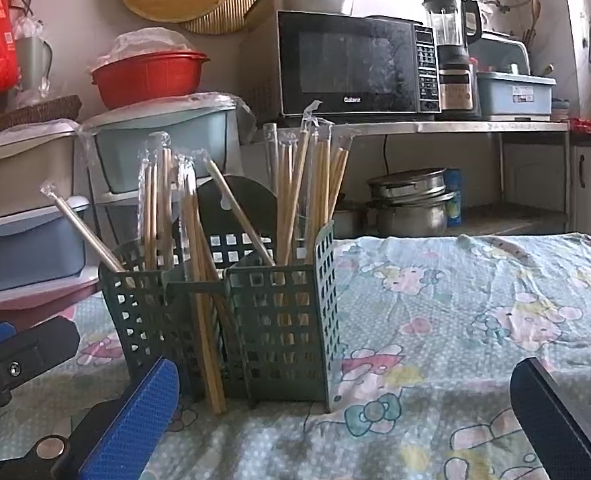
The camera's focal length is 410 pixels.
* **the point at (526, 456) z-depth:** 19 centimeters
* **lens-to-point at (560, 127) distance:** 123 centimeters
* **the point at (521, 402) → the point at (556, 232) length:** 154 centimeters
